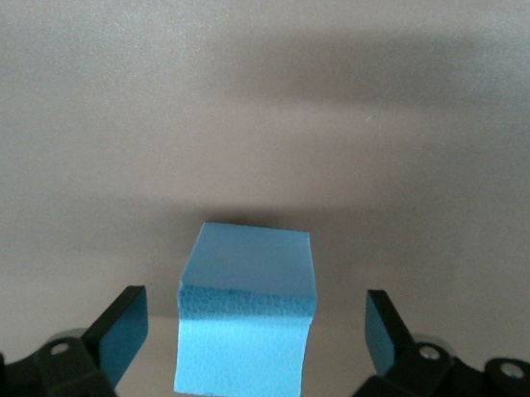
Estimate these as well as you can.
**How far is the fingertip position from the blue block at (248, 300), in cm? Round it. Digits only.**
2

